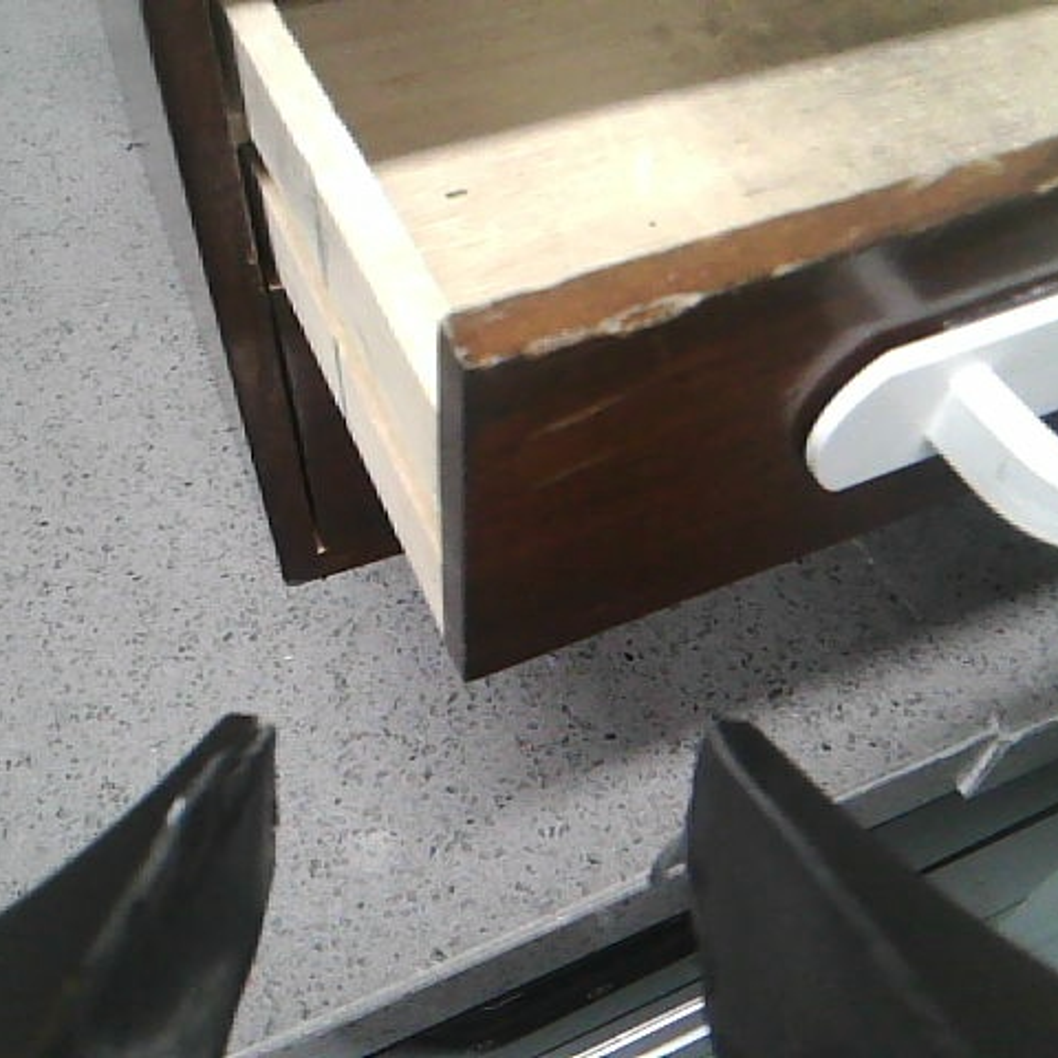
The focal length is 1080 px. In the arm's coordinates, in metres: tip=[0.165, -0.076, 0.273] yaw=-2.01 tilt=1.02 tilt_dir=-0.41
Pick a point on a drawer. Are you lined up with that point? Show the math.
Drawer: pixel (662, 439)
Going straight down, the gripper lands: below the image
Error right in the image ≈ 0.024 m
Error up in the image ≈ 0.052 m
Image right, in the arm's axes = (cos(yaw), sin(yaw)) = (cos(-2.01), sin(-2.01)) = (-0.425, -0.905)
Image up, in the arm's axes = (-sin(yaw), cos(yaw)) = (0.905, -0.425)
Move = error right * image right + error up * image up = 0.024 * (-0.425, -0.905) + 0.052 * (0.905, -0.425) = (0.037, -0.044) m
New position = tip + move = (0.165, -0.076) + (0.037, -0.044) = (0.202, -0.120) m
Length of the move = sqrt(0.037^2 + (-0.044)^2) = 0.057 m
Lined up (within 0.02 m)? 0.057 >= 0.02, so no
